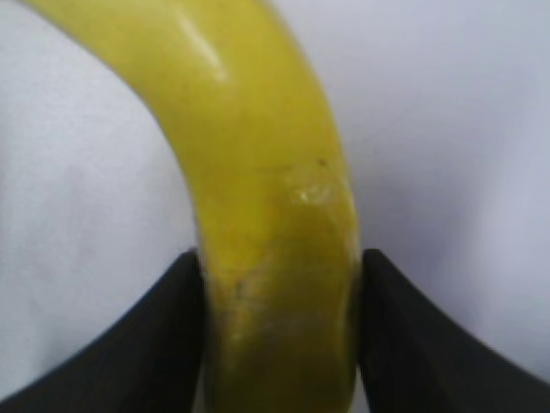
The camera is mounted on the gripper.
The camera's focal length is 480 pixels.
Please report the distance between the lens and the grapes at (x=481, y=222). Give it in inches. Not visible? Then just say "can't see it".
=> can't see it
